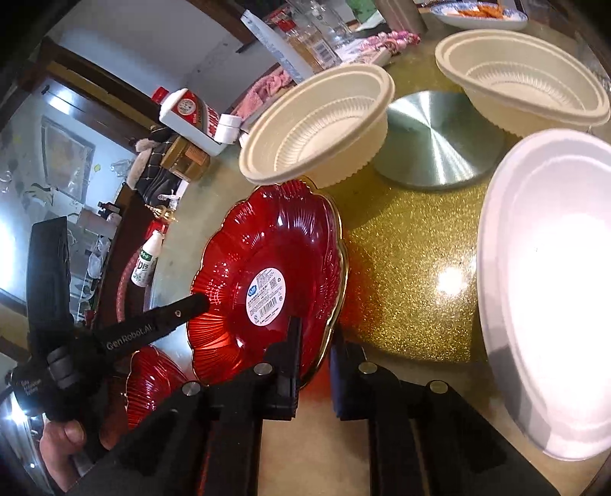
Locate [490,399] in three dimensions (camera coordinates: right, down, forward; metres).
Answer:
(0.105, 0.080, 0.090)

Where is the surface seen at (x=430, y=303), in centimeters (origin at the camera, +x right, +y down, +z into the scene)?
(6.6, 2.3, 11.7)

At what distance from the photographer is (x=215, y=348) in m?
0.17

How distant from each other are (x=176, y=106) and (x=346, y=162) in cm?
34.3

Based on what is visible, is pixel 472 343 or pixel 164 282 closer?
pixel 472 343

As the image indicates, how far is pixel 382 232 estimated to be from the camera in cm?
14.8

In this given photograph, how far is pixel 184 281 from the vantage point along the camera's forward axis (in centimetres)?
33.2

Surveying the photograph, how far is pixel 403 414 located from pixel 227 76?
1805 mm

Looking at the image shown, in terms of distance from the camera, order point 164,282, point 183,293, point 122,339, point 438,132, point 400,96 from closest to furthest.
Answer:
point 122,339
point 438,132
point 400,96
point 183,293
point 164,282

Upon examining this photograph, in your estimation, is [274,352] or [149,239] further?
[149,239]

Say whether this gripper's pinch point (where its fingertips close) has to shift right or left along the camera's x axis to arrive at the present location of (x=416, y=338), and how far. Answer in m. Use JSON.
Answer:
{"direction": "right", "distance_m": 0.056}

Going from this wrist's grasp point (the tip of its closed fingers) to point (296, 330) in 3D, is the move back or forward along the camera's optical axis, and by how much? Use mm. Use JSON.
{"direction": "back", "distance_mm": 26}

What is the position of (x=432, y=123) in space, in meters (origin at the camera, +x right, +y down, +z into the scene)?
(0.094, -0.109, 0.143)

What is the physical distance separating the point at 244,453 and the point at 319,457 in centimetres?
14.1

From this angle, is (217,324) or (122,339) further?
(217,324)

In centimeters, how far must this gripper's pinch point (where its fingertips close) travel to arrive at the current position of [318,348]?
3.0

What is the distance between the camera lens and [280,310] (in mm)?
156

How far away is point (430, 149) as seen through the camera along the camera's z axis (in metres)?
0.14

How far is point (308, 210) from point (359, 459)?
0.18 meters

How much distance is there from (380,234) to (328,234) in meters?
0.04

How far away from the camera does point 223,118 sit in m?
0.32

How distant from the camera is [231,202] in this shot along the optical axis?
0.32 m

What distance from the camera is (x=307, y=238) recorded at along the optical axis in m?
0.15

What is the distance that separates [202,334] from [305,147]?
20.2cm

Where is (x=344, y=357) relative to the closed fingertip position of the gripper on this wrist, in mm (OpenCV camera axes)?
(12, 1, -43)

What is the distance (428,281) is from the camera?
4.79 inches

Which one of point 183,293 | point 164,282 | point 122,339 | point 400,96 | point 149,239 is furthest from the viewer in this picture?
point 149,239
